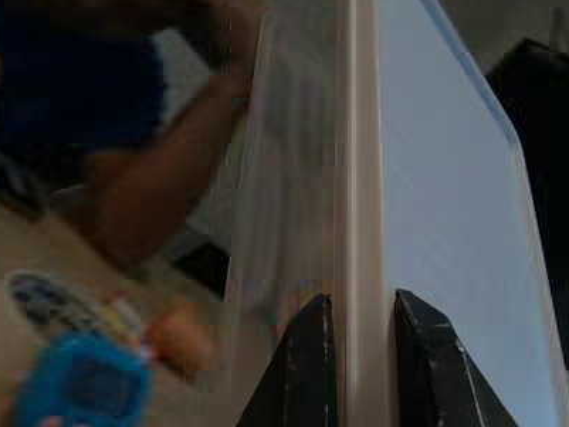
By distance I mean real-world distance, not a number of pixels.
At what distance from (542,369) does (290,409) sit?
150mm

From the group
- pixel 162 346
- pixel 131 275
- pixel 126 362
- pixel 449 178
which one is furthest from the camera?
pixel 131 275

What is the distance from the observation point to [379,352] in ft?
0.31

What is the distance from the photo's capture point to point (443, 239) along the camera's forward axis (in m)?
0.17

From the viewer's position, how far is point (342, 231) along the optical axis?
0.11 m

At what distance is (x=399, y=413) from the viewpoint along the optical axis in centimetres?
8.8

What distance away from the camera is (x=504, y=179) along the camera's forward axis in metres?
0.25

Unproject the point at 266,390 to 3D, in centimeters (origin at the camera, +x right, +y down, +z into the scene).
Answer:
(-0.3, 2.6, 8.3)

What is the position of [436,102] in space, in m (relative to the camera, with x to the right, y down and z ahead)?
(0.055, -0.040, 0.208)

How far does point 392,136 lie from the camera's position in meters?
0.17

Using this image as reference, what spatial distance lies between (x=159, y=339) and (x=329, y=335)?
18.05 inches

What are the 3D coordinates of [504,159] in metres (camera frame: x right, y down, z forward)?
(0.100, -0.024, 0.257)

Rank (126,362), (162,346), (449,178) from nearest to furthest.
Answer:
(449,178), (126,362), (162,346)

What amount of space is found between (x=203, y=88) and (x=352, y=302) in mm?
563

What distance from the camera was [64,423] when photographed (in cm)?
29.3

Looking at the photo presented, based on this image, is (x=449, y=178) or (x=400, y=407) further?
(x=449, y=178)

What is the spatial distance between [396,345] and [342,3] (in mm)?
107

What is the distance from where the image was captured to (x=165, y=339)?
52.5 centimetres

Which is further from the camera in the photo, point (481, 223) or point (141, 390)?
point (141, 390)

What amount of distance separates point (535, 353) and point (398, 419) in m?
0.13

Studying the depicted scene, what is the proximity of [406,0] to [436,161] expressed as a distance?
6.9 cm

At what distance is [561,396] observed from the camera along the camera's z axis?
0.633 feet
